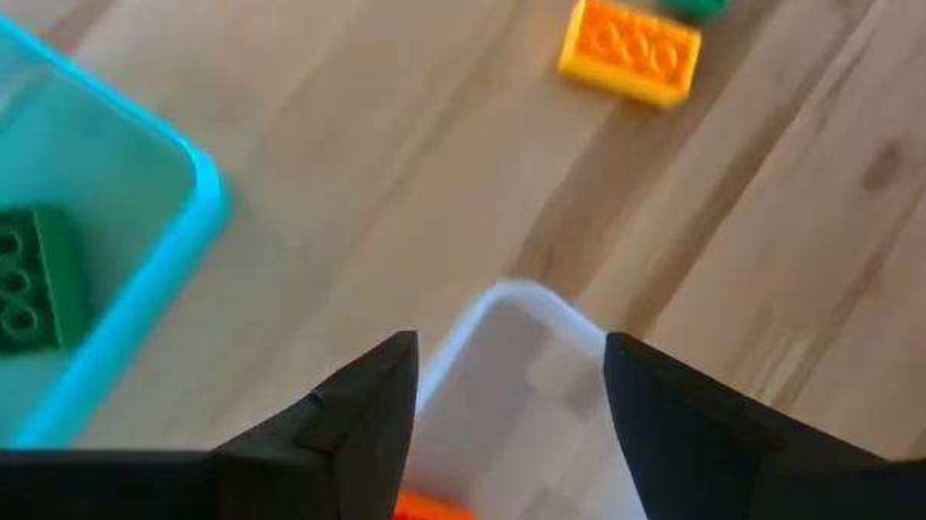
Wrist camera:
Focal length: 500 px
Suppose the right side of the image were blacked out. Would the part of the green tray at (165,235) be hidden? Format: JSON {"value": "no"}
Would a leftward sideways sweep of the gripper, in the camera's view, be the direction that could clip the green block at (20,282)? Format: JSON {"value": "yes"}
